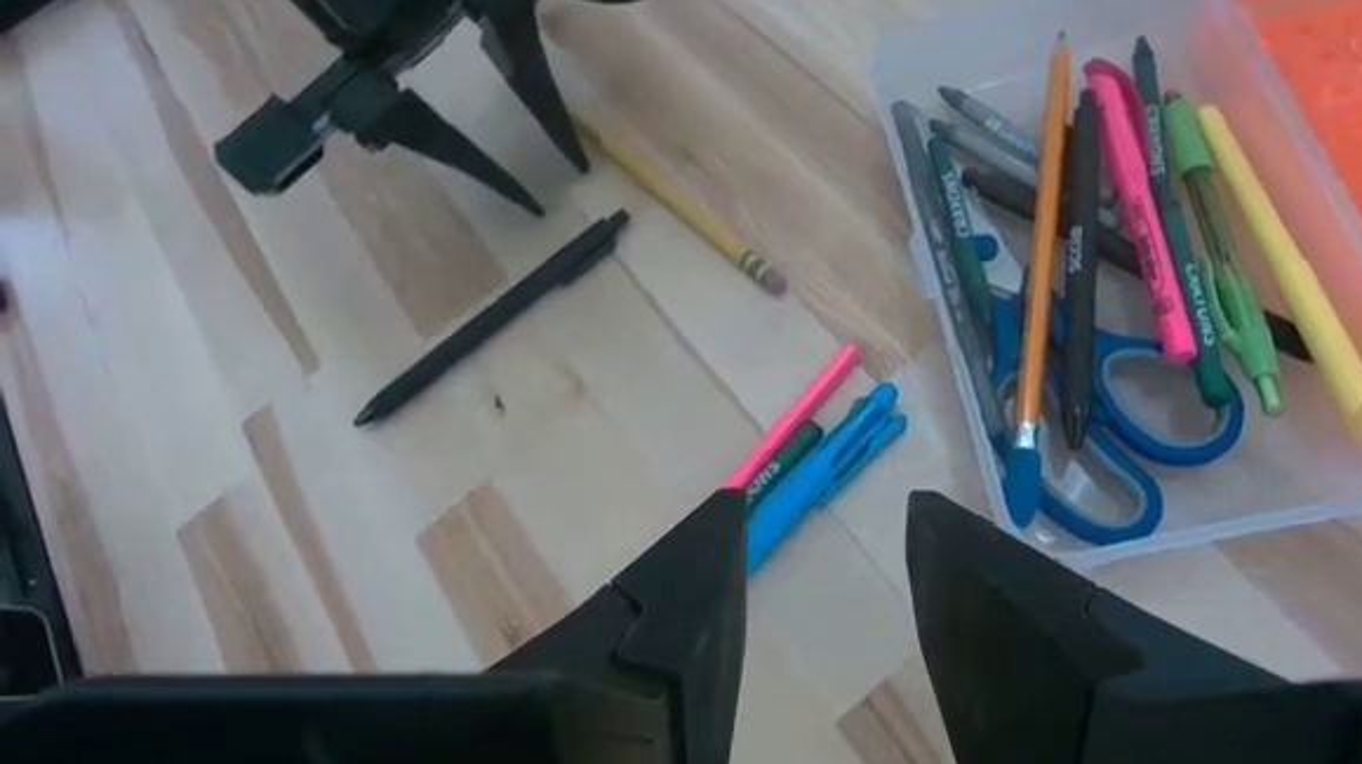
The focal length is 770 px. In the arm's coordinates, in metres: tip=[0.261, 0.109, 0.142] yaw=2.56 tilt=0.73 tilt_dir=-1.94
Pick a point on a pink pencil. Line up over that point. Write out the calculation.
Pink pencil: at (817, 393)
Spot straight below the gripper: (873, 605)
Offset right in the picture ≈ -0.017 m
Offset up in the picture ≈ 0.076 m
Picture right, in the arm's axes = (cos(yaw), sin(yaw)) = (cos(2.56), sin(2.56)) = (-0.836, 0.549)
Picture up, in the arm's axes = (-sin(yaw), cos(yaw)) = (-0.549, -0.836)
Move = offset right × picture right + offset up × picture up = -0.017 × (-0.836, 0.549) + 0.076 × (-0.549, -0.836) = (-0.028, -0.073) m
Target = tip + move = (0.261, 0.109) + (-0.028, -0.073) = (0.233, 0.036) m
Length of the move = √((-0.028)² + (-0.073)²) = 0.078 m
Lined up before the move (within 0.02 m)? 0.078 ≥ 0.02, so no
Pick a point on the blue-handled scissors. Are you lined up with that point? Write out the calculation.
Blue-handled scissors: at (1120, 440)
Spot straight below the gripper: (873, 605)
Offset right in the picture ≈ 0.085 m
Offset up in the picture ≈ 0.051 m
Picture right, in the arm's axes = (cos(yaw), sin(yaw)) = (cos(2.56), sin(2.56)) = (-0.836, 0.549)
Picture up, in the arm's axes = (-sin(yaw), cos(yaw)) = (-0.549, -0.836)
Move = offset right × picture right + offset up × picture up = 0.085 × (-0.836, 0.549) + 0.051 × (-0.549, -0.836) = (-0.099, 0.004) m
Target = tip + move = (0.261, 0.109) + (-0.099, 0.004) = (0.162, 0.113) m
Length of the move = √((-0.099)² + 0.004²) = 0.099 m
Lined up (within 0.02 m)? 0.099 ≥ 0.02, so no
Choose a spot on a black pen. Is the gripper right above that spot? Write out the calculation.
Black pen: at (593, 243)
Spot straight below the gripper: (873, 605)
Offset right in the picture ≈ -0.112 m
Offset up in the picture ≈ 0.151 m
Picture right, in the arm's axes = (cos(yaw), sin(yaw)) = (cos(2.56), sin(2.56)) = (-0.836, 0.549)
Picture up, in the arm's axes = (-sin(yaw), cos(yaw)) = (-0.549, -0.836)
Move = offset right × picture right + offset up × picture up = -0.112 × (-0.836, 0.549) + 0.151 × (-0.549, -0.836) = (0.011, -0.188) m
Target = tip + move = (0.261, 0.109) + (0.011, -0.188) = (0.272, -0.079) m
Length of the move = √(0.011² + (-0.188)²) = 0.188 m
Lined up (within 0.02 m)? 0.188 ≥ 0.02, so no
